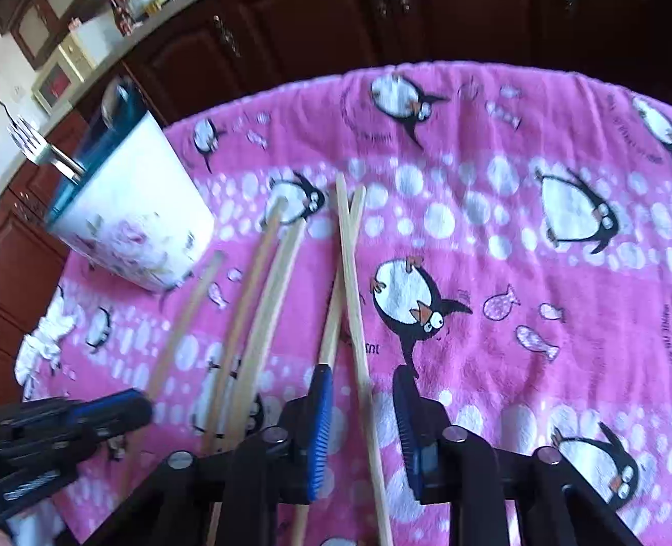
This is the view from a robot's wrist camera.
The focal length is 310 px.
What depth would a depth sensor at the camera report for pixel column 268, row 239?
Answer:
20.9 cm from the camera.
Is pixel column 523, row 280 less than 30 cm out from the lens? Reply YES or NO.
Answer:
YES
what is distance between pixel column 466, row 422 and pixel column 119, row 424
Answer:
18.1 cm or so.
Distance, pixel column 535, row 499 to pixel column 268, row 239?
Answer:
20.1 cm or so.
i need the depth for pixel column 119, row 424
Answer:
It's 13.0 cm away.
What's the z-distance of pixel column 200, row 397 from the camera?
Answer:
I'd say 16.3 cm.
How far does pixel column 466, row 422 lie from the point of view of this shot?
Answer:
Somewhere near 11.2 cm.
